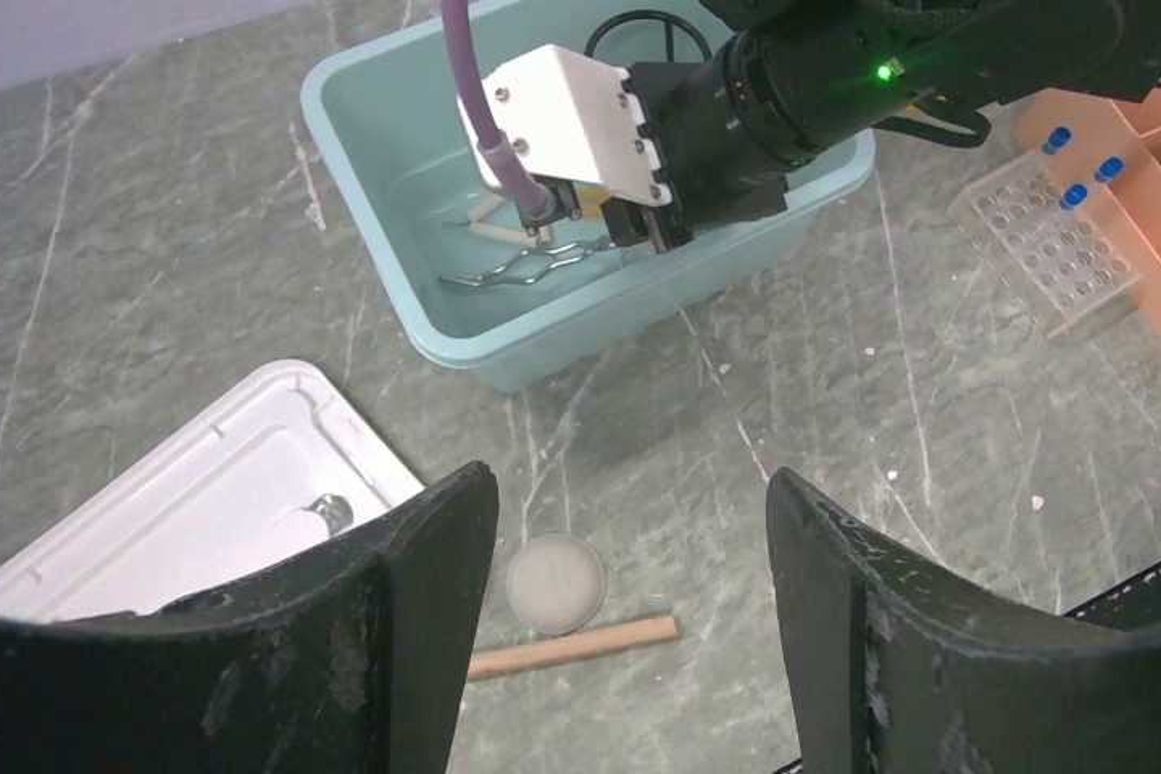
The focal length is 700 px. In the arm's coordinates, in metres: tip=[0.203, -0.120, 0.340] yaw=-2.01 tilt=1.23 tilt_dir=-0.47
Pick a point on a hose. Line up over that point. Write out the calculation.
Hose: at (531, 194)
Going straight down, the gripper lands at: (616, 582)
Offset right in the image ≈ -0.037 m
Offset up in the image ≈ 0.119 m
Image right, in the arm's axes = (cos(yaw), sin(yaw)) = (cos(-2.01), sin(-2.01)) = (-0.425, -0.905)
Image up, in the arm's axes = (-sin(yaw), cos(yaw)) = (0.905, -0.425)
Move = offset right * image right + offset up * image up = -0.037 * (-0.425, -0.905) + 0.119 * (0.905, -0.425) = (0.123, -0.017) m
Target = tip + move = (0.203, -0.120) + (0.123, -0.017) = (0.326, -0.137) m
Length of the move = sqrt(0.123^2 + (-0.017)^2) = 0.124 m
Lined up before the move (within 0.02 m)? 0.124 >= 0.02, so no
